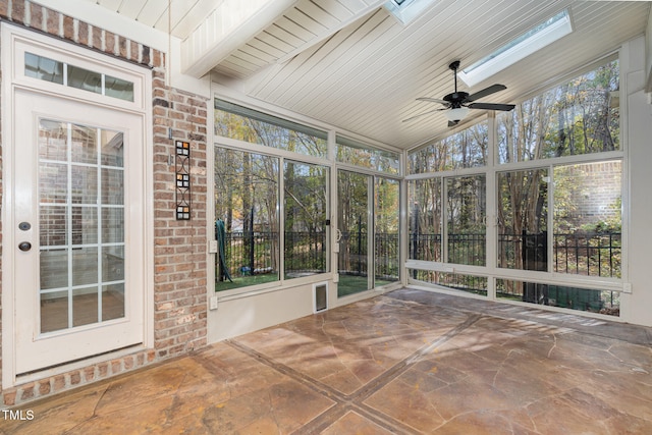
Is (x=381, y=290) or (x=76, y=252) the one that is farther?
(x=381, y=290)

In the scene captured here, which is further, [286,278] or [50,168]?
[286,278]

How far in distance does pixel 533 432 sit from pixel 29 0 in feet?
14.2

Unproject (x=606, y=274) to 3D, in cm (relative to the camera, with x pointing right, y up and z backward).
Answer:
(374, -76, -402)

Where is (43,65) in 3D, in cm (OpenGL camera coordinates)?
(-208, 112, -222)

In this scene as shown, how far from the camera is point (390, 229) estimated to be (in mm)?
5586

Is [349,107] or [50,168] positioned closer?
[50,168]

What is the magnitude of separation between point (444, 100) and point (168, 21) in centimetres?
290

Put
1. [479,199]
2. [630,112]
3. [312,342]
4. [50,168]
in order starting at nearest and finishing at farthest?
1. [50,168]
2. [312,342]
3. [630,112]
4. [479,199]

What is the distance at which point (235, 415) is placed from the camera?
6.42 feet

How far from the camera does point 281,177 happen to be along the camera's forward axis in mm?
3795

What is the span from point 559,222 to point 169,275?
16.6 ft

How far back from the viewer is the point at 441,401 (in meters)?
2.11

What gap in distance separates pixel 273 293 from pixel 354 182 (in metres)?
2.21

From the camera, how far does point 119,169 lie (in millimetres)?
2584

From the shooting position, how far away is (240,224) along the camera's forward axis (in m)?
3.40

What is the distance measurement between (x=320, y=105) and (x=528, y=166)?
3266 millimetres

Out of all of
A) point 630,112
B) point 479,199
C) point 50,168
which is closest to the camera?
point 50,168

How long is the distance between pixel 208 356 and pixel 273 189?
1.93 metres

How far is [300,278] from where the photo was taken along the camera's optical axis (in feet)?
13.1

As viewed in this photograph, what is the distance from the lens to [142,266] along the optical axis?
2.67 metres

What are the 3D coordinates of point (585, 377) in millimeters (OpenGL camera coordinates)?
(2096, -1293, -2434)

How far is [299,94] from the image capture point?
11.8ft
